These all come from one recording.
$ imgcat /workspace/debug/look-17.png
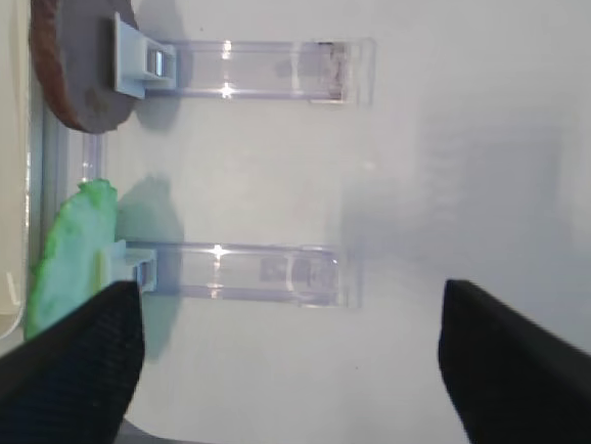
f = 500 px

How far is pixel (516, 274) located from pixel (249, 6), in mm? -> 224 mm
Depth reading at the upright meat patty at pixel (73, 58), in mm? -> 229 mm
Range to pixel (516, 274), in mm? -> 297 mm
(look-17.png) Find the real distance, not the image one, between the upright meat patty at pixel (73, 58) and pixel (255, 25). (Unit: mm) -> 112 mm
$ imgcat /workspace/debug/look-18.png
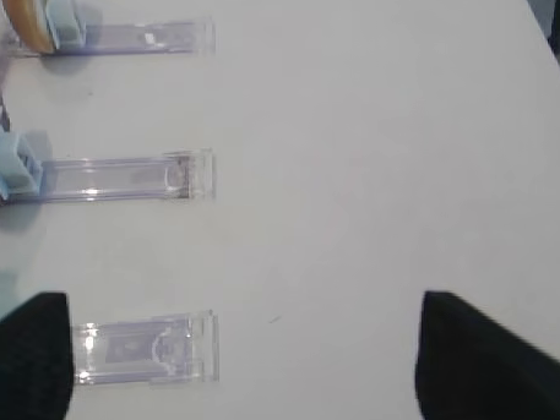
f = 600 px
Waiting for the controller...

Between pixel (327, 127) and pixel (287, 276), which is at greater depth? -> pixel (327, 127)
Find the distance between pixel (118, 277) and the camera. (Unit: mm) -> 366 mm
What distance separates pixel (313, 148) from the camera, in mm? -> 431 mm
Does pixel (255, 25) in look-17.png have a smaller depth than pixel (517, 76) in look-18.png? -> yes
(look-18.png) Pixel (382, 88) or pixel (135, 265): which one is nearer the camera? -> pixel (135, 265)
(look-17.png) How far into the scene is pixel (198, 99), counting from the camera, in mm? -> 307 mm
